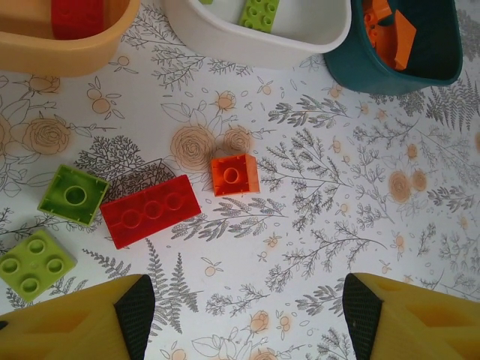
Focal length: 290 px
Input: Swinging the camera right or left would put the red brick at pixel (x=151, y=212) closer to the centre of view. Which is it?
Output: left
Input: Printed on a clear overhead transparency and flipped over, which side of the small orange brick at pixel (x=234, y=175) would the red brick at pixel (x=151, y=212) show up on, right or left?
Output: right
